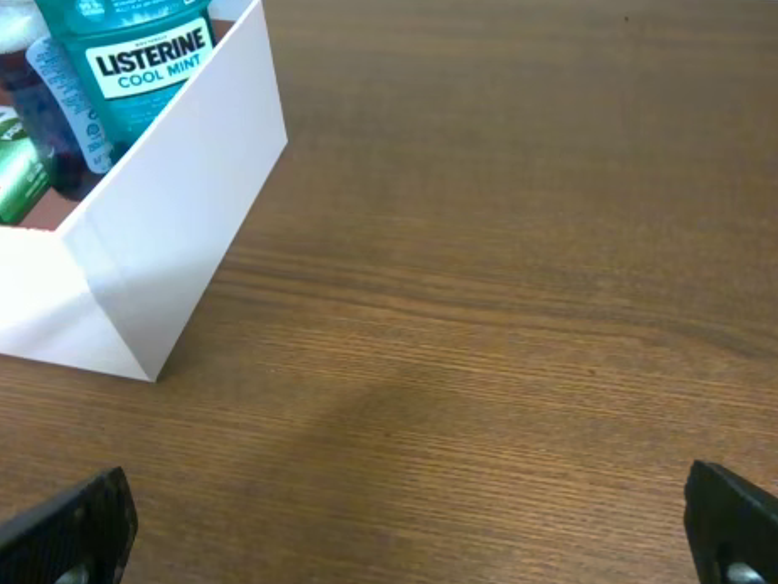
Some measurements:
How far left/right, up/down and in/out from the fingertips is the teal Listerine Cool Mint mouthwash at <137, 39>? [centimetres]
Left: 12.1 cm, up: 7.6 cm, forward: 20.4 cm.
